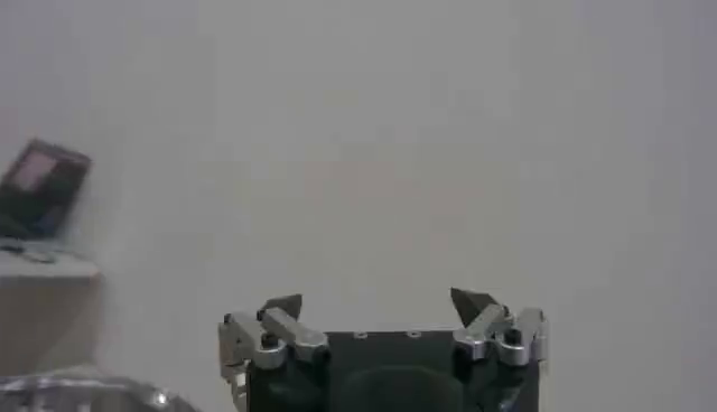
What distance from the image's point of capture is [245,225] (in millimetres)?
739

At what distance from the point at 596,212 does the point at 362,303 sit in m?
0.36

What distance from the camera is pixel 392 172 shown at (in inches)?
24.40

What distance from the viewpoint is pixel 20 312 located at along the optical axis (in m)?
0.99

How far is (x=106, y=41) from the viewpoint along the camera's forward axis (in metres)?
1.06

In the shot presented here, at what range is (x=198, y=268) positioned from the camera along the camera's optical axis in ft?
2.53

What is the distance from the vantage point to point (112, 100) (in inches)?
39.50

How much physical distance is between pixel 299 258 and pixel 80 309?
654 mm

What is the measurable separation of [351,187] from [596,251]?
0.38m

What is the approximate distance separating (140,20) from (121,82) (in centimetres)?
18.5

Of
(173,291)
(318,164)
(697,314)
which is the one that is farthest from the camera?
(173,291)

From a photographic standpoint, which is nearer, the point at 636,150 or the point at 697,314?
the point at 697,314

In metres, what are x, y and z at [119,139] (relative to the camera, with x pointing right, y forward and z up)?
(-0.642, 0.959, 0.191)

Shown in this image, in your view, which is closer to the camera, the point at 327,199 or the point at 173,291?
the point at 327,199

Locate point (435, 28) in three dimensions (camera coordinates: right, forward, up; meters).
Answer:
(0.132, 0.650, 0.327)

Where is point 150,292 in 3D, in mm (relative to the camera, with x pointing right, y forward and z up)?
(-475, 817, -183)

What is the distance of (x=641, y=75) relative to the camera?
1.649ft

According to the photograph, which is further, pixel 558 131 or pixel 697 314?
pixel 558 131

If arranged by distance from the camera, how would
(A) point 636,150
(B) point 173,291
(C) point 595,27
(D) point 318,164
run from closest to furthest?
(A) point 636,150, (C) point 595,27, (D) point 318,164, (B) point 173,291

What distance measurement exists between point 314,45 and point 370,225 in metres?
0.41

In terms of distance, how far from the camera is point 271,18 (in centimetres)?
81.5

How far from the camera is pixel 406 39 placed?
2.187ft

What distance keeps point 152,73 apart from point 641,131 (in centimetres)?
106.9
